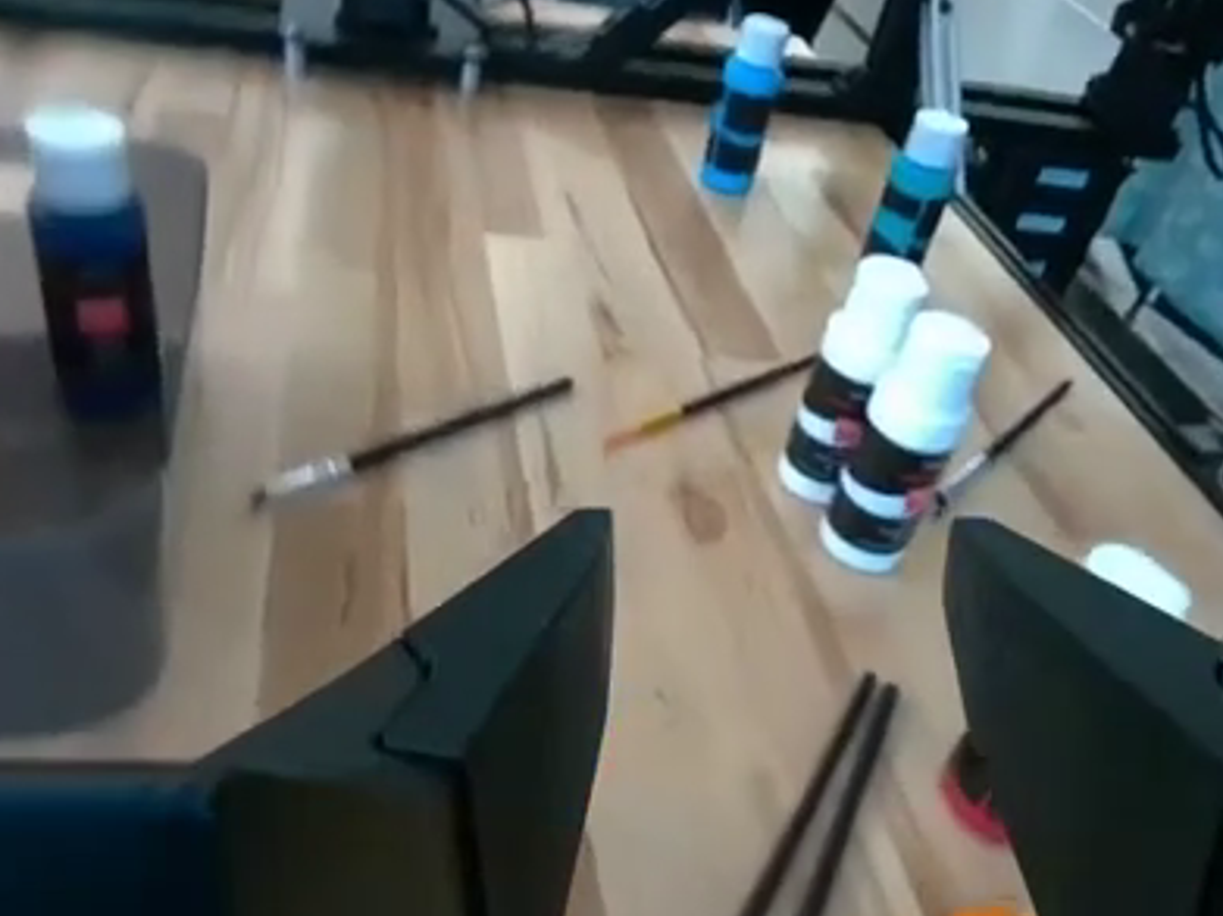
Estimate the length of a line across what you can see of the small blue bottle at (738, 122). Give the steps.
True size ≈ 10.6 cm
Edges: (717, 193), (772, 17)
Apparent size = √((772 - 717)² + (193 - 17)²) = 184 px
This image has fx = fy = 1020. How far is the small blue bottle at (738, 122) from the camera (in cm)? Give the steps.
Depth = focal length × true size / apparent size = 1020 × 10.6 / 184 = 58.8 cm
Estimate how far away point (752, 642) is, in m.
0.347
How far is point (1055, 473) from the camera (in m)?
0.465
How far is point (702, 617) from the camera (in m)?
0.351
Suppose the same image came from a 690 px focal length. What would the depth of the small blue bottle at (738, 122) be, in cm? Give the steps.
Depth = focal length × true size / apparent size = 690 × 10.6 / 184 = 39.8 cm
